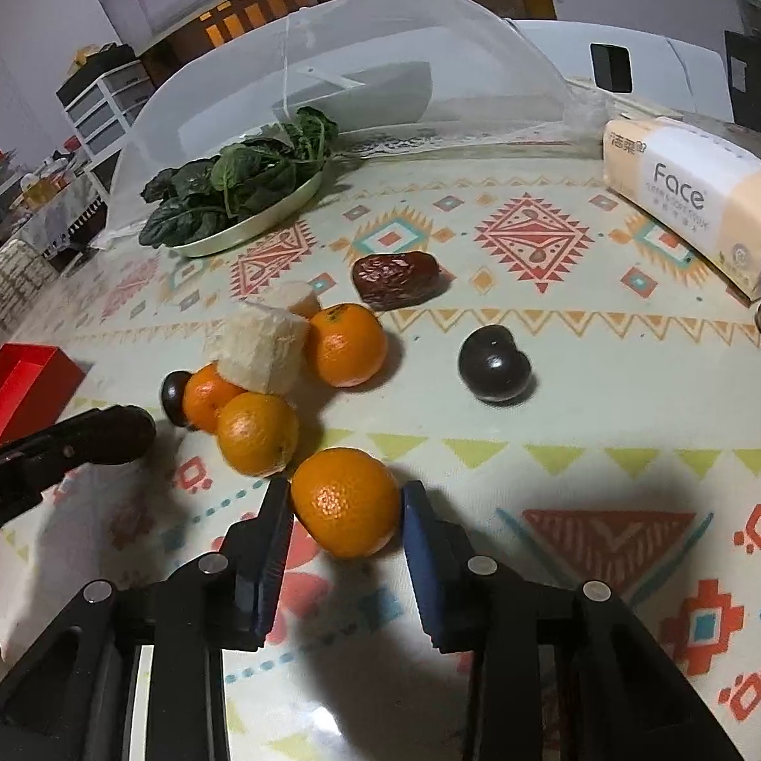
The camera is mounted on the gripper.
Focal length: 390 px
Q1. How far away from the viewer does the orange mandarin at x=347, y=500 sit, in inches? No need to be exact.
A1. roughly 4 in

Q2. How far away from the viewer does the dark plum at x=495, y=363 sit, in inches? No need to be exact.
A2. roughly 5 in

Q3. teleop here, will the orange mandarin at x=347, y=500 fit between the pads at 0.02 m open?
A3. no

